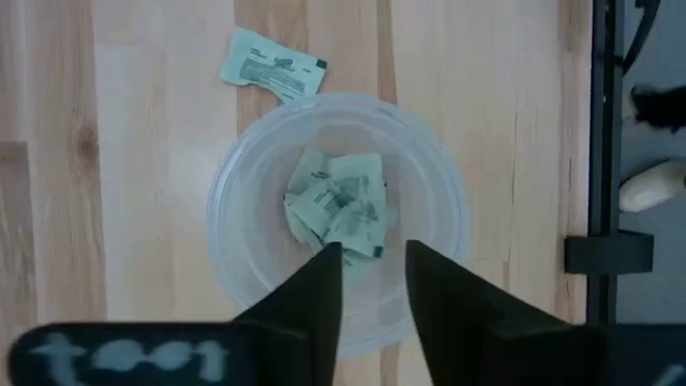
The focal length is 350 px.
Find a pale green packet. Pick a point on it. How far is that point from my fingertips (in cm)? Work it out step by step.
Where the fingertips would meet: at (377, 256), depth: about 11.0 cm
Pale green packet: at (263, 63), depth: about 21.9 cm
Ahead = object depth - fingertip depth = 21.9 - 11.0 = 10.9 cm
Right of the fingertips: about -6.2 cm
Down from the fingertips: about -10.3 cm
Total distance = sqrt(ahead^2 + right^2 + down^2) = sqrt(10.9^2 + (-6.2)^2 + (-10.3)^2) = 16.2 cm
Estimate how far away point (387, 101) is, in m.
0.231
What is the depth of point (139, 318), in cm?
22.8
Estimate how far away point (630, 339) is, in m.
0.035
